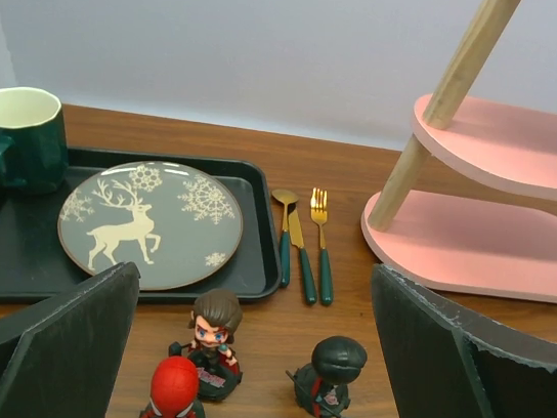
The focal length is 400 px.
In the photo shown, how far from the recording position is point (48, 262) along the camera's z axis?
1.414 feet

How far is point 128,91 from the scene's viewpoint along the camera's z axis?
66.3 cm

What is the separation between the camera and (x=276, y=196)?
0.583 meters

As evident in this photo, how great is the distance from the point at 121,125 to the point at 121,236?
0.248m

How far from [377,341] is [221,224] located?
0.231 m

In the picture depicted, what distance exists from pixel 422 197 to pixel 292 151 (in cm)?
22.5

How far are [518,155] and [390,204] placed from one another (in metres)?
0.150

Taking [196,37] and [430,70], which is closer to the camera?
[196,37]

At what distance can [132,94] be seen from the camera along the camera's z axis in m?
0.668

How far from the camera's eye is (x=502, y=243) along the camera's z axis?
57.6 cm

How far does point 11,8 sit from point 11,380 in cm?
67.2

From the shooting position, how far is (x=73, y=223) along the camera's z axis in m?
0.453

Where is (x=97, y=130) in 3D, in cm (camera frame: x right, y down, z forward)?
(-28.2, -12.2, 61.6)

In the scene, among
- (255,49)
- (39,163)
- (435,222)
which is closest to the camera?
(39,163)

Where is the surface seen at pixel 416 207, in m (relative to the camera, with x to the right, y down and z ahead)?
(0.205, -0.002, 0.594)

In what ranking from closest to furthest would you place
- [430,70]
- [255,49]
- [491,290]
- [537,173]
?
[537,173] < [491,290] < [255,49] < [430,70]

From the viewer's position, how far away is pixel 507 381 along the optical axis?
0.064 meters

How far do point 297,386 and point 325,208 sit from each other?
0.271 meters

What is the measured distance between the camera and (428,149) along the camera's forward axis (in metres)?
0.420

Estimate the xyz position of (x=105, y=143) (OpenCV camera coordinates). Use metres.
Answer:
(-0.260, -0.098, 0.597)

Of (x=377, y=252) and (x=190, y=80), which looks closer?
(x=377, y=252)

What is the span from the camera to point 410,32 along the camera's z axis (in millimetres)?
623

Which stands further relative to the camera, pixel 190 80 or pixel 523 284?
pixel 190 80
